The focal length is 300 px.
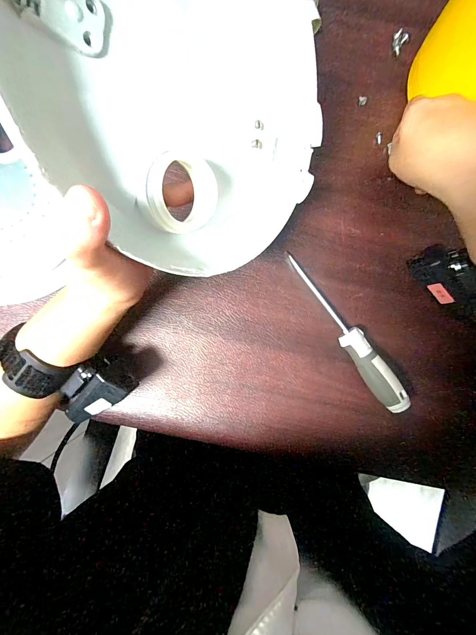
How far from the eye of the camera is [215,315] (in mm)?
310

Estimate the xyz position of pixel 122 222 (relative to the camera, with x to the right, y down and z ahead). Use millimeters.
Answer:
(-68, -56, 180)

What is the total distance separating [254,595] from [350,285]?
0.26 meters

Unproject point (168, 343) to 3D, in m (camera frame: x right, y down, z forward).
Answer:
(-0.071, 0.026, 0.309)

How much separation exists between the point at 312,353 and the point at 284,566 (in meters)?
0.18

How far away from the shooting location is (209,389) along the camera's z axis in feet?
1.01

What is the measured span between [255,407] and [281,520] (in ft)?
0.35

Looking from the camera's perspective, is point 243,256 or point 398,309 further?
point 398,309

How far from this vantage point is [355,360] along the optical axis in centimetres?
29.8

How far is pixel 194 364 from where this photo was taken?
0.31 meters

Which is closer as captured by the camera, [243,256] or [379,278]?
[243,256]

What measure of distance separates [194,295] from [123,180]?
0.495 feet

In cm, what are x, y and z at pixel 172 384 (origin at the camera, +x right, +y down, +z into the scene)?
(-6.6, 6.8, 30.8)

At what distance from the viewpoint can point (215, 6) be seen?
0.19 m

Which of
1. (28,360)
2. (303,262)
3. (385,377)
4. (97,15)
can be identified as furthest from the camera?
(303,262)

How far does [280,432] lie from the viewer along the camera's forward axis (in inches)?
12.08

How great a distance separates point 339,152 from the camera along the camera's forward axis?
0.33 meters

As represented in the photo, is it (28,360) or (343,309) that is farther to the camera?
(343,309)

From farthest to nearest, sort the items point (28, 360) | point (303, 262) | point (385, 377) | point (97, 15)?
1. point (303, 262)
2. point (385, 377)
3. point (28, 360)
4. point (97, 15)

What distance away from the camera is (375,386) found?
292mm

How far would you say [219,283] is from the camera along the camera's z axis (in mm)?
312

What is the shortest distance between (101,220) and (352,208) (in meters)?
0.28

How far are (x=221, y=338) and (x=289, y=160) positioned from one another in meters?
0.17
